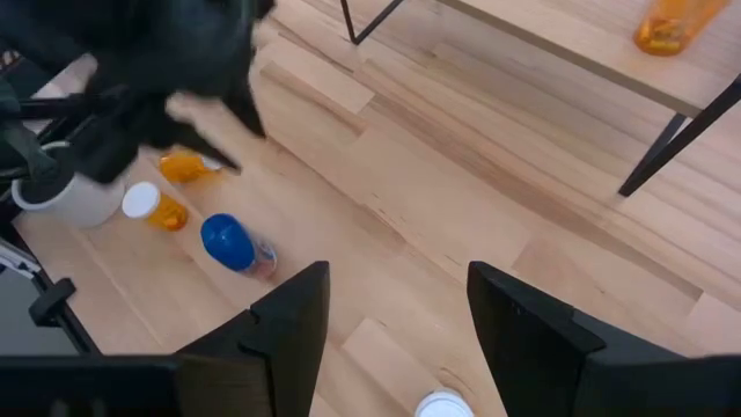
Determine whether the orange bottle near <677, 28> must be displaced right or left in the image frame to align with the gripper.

left

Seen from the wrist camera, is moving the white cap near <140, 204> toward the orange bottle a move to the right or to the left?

right

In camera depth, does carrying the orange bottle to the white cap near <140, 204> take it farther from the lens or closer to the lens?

farther

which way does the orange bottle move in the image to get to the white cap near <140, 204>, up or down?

down

